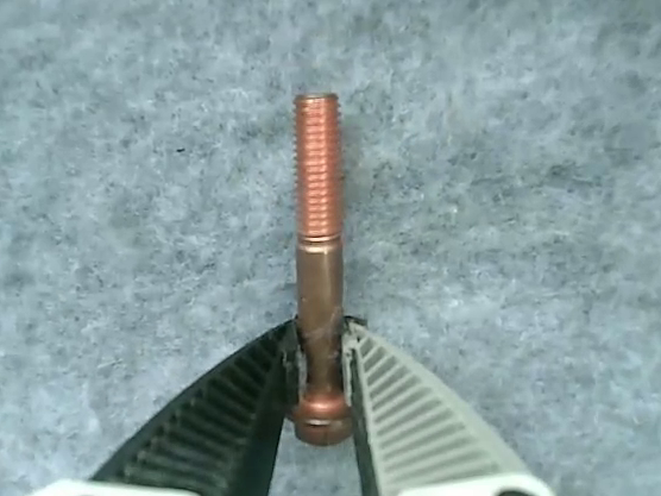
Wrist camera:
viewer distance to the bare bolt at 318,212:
4.3 inches.
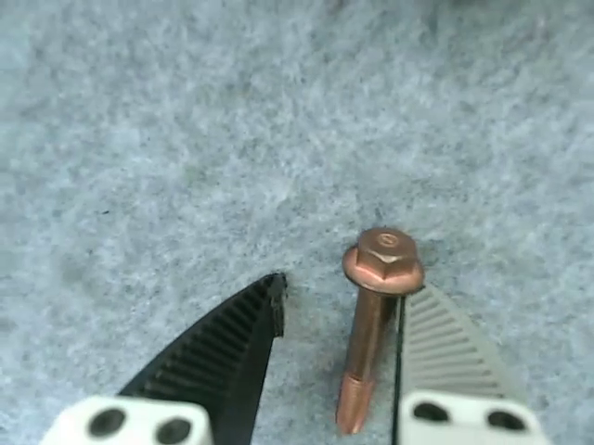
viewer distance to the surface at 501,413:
2.9 inches.
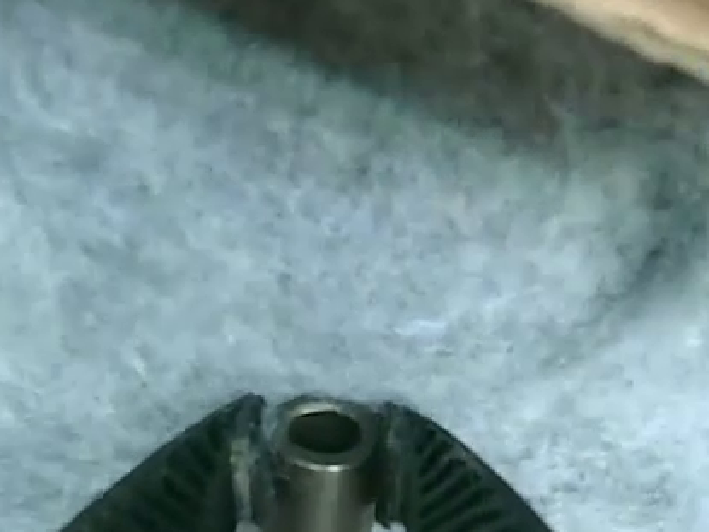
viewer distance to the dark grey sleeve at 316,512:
4.3 inches.
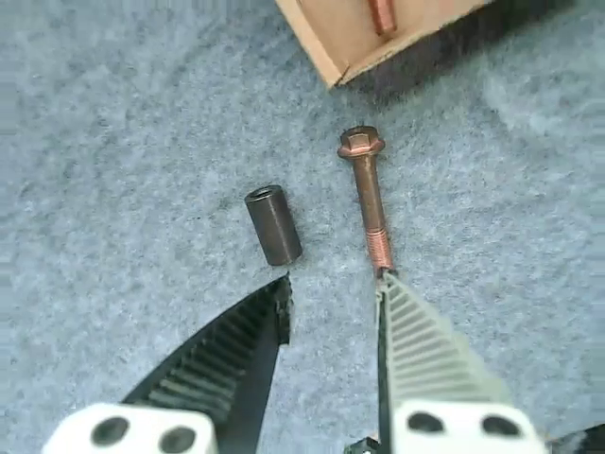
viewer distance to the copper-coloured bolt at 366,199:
7.3 inches.
